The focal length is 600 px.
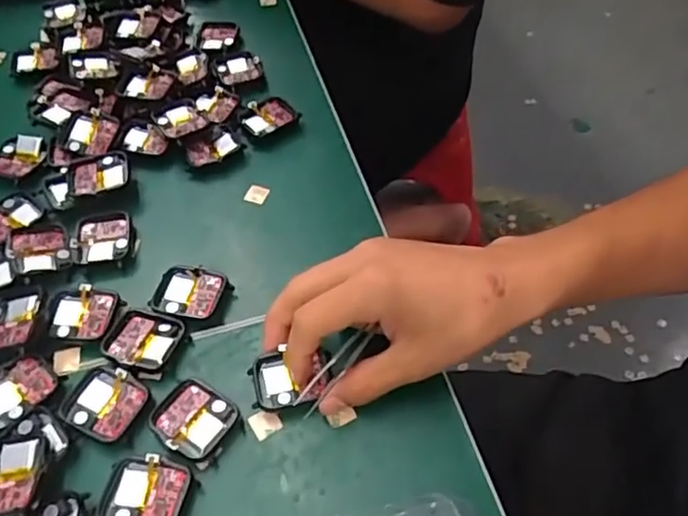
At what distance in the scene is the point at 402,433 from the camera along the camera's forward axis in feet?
1.120

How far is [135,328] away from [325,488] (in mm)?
152

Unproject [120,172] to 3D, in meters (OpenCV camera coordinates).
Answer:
(-0.162, -0.062, 0.447)

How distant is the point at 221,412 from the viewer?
0.341m

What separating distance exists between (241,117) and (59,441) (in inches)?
10.69

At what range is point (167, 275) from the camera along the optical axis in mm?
401

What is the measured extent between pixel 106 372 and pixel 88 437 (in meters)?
0.038

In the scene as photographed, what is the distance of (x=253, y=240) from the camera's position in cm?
42.7

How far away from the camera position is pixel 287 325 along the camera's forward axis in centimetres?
35.1

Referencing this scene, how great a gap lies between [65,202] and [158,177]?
66mm

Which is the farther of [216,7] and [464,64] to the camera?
[464,64]

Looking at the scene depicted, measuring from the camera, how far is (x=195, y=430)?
33.6 cm

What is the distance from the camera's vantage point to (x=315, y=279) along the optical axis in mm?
337

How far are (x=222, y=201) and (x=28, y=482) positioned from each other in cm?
21.3

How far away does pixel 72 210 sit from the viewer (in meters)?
0.435

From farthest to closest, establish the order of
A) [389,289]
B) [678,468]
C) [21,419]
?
[678,468], [21,419], [389,289]

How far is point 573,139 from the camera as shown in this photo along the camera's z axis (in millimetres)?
1558

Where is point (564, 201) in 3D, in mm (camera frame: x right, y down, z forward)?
(532, -136, 1434)

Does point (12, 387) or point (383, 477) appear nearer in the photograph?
point (383, 477)

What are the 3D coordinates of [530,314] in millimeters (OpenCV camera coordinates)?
(104, 31, 331)

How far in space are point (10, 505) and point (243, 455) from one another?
11.5 cm

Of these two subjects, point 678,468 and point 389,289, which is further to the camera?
point 678,468

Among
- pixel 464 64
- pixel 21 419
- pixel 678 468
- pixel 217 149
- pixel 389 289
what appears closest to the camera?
pixel 389 289
